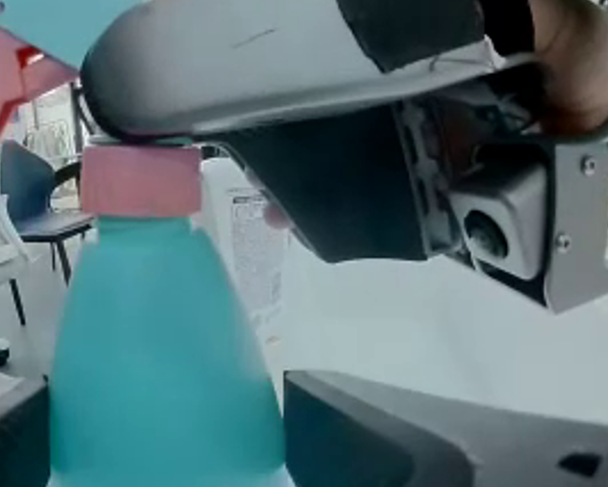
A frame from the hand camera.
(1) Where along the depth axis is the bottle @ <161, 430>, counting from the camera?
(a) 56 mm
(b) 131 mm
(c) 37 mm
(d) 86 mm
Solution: d
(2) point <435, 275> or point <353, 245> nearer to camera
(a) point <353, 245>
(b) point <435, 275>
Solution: a
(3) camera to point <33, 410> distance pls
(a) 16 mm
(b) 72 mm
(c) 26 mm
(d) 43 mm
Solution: b
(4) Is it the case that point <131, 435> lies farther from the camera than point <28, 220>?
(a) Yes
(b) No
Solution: b
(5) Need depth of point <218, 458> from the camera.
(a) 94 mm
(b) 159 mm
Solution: a
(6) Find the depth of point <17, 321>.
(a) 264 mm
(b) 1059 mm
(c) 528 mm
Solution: b
